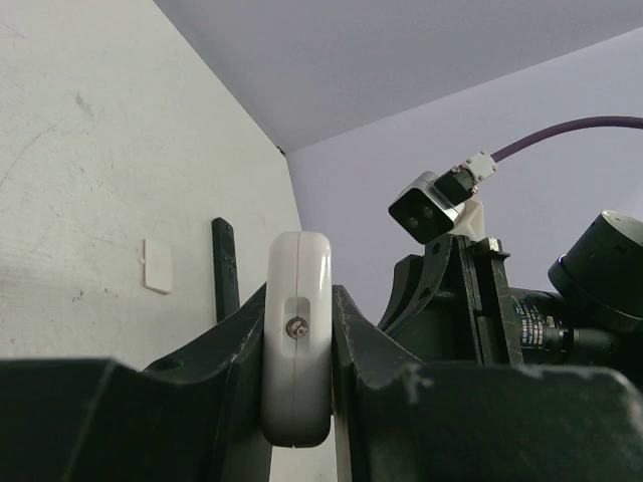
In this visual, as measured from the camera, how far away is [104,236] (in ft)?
1.05

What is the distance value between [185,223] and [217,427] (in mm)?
407

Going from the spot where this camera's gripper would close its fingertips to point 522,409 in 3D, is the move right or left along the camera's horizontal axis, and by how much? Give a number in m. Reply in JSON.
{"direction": "right", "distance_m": 0.021}

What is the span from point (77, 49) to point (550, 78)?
93.2 centimetres

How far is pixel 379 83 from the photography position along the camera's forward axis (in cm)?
85.7

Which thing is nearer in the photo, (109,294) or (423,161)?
(109,294)

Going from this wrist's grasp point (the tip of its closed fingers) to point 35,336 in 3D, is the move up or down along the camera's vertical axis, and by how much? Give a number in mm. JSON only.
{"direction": "down", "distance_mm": 39}

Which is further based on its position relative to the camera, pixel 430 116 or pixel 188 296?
pixel 430 116

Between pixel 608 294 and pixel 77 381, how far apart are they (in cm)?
27.1

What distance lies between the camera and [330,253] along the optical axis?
10.6cm

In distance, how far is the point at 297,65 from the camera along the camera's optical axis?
76.9 cm

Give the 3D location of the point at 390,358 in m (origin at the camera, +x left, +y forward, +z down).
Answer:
(-0.014, 0.078, 0.022)

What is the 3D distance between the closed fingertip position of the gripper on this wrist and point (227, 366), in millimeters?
78

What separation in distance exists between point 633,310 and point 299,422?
0.756ft

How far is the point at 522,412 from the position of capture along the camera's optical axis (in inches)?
1.22

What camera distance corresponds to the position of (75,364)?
3.4 centimetres

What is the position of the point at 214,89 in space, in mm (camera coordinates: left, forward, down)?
(175, 656, -260)

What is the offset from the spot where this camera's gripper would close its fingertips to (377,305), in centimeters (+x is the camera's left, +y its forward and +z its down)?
(-13.0, 71.0, 11.4)

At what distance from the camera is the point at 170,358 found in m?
0.08

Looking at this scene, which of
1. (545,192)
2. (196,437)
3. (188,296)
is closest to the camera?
(196,437)

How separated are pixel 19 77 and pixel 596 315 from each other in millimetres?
423

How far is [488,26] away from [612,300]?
2.419 feet

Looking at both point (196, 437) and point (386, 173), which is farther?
point (386, 173)

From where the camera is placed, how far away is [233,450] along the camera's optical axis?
74mm

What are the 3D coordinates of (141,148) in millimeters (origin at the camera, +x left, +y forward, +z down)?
(185, 406, -101)

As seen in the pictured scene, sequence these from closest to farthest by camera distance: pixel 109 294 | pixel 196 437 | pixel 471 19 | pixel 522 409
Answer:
pixel 522 409 < pixel 196 437 < pixel 109 294 < pixel 471 19

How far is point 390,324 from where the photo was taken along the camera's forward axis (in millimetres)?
238
